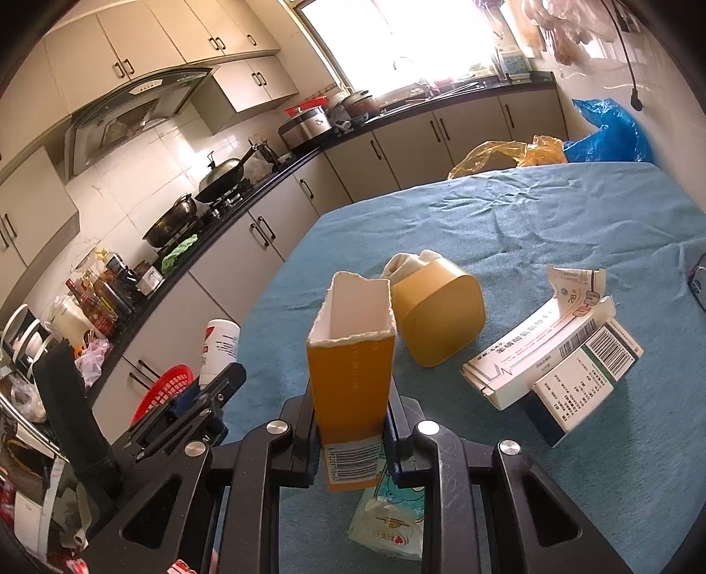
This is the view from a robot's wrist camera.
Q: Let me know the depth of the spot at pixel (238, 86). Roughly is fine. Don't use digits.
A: One hundred twenty centimetres.
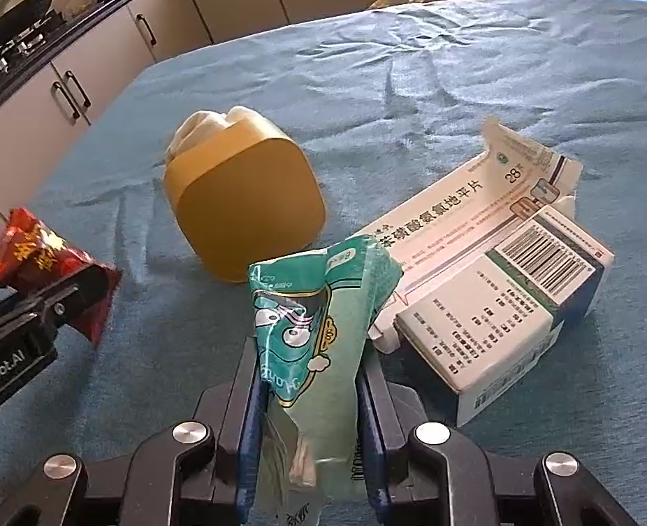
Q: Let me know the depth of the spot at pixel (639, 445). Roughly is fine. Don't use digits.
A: Eleven centimetres.
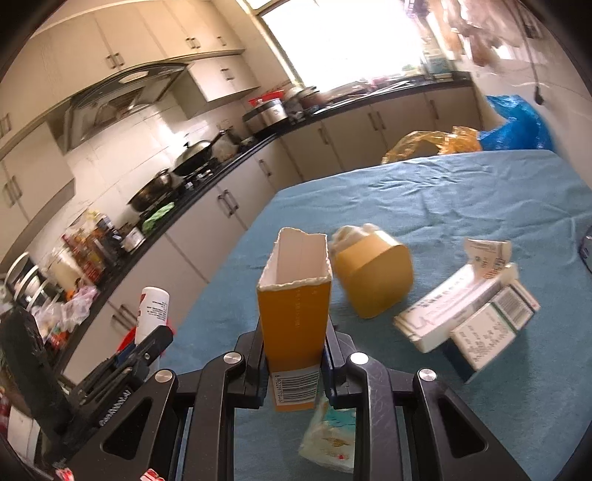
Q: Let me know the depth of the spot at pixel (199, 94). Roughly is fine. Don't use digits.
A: One hundred twenty-seven centimetres.
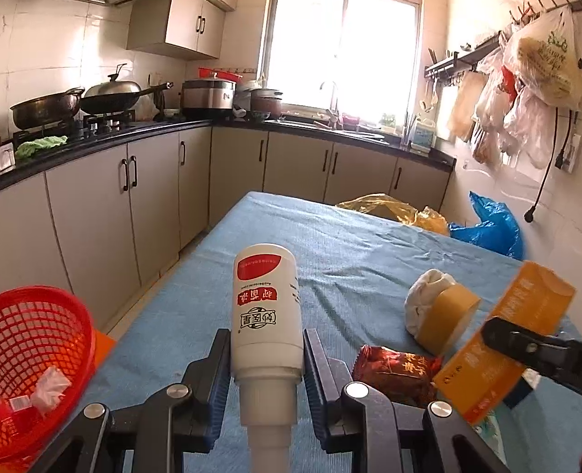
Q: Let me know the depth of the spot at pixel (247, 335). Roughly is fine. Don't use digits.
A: Ten centimetres.
